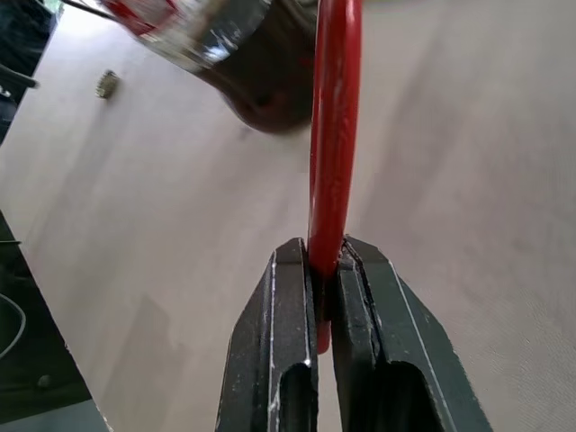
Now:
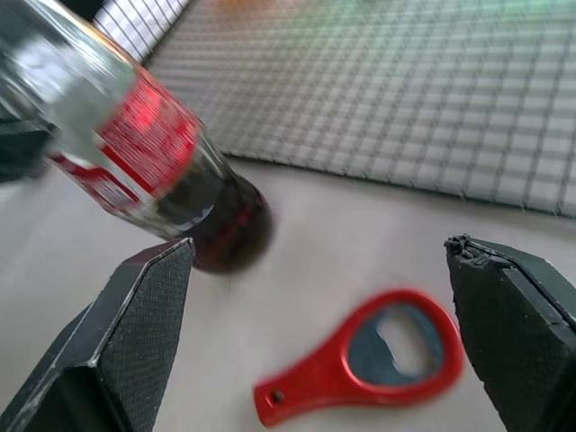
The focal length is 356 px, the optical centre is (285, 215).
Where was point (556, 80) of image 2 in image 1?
out of view
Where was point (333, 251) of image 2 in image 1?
[411, 67]
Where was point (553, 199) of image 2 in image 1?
out of view
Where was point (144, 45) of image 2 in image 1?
out of view
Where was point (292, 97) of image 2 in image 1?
out of view
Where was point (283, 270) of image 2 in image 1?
hidden
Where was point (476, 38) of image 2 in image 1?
out of view
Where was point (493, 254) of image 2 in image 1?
on the gripper
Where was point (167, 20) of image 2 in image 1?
out of view
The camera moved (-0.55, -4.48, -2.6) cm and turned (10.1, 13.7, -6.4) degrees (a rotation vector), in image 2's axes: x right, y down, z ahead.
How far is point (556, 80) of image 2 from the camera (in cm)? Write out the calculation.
Same point in image 1: out of view, so can't triangulate
Depth ≈ 17.9 cm
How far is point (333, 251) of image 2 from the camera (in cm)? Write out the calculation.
Same point in image 1: (411, 67)
Lens distortion: small
With the camera's turn undone = (411, 67) rotated by (-10.1, -13.7, 6.4) degrees = (328, 151)
Shift in y = 151 - 251 = -100 px
Pixels from centre = 151 - 215 = -64 px
Depth = (focal length * move down - pixels from centre * move ahead) / shift = (356 * (-4.48) - (-64) * (-2.6)) / (-100) = (-1594.88 - 166.4) / (-100) = -1761.28 / (-100) = 17.6 cm
